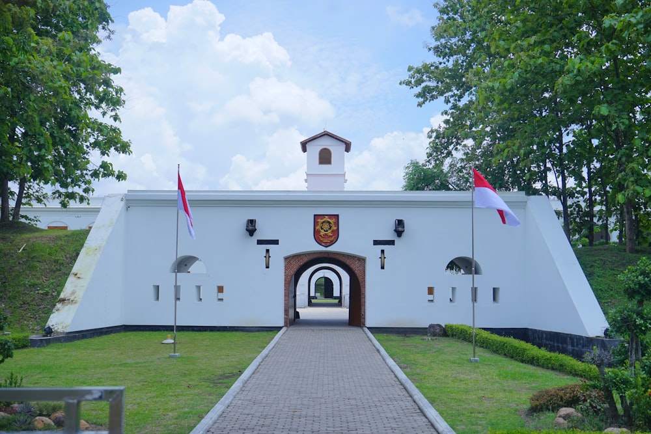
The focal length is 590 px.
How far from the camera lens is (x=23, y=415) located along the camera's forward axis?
644 cm

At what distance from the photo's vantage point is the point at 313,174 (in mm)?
33688

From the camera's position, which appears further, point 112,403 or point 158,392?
point 158,392

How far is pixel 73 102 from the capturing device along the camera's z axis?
60.6 ft

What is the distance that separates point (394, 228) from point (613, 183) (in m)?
8.39

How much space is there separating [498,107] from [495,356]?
882 centimetres

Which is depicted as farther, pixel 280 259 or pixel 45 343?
pixel 280 259

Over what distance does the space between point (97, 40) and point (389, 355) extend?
15.3 meters

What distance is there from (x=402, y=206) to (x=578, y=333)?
7.33 meters

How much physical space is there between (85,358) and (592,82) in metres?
16.3

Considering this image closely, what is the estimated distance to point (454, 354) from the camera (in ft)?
50.5

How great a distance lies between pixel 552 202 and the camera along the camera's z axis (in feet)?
117

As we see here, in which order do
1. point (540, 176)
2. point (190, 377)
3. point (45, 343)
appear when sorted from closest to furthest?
point (190, 377) < point (45, 343) < point (540, 176)

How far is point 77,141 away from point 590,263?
18.2 meters

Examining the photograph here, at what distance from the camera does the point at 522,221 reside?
70.9 ft

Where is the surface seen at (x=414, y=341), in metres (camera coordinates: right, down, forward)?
(2.83, 3.96, 18.70)

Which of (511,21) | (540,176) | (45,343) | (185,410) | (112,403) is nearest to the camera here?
(112,403)

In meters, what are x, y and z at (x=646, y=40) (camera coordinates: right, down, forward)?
(8.47, -4.68, 15.53)

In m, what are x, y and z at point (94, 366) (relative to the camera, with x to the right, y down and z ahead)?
(-5.02, 3.24, 12.77)

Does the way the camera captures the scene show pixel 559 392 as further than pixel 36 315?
No

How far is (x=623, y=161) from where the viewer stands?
17.6 m

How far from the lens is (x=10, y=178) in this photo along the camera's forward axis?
832 inches

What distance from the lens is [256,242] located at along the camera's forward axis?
2142 centimetres
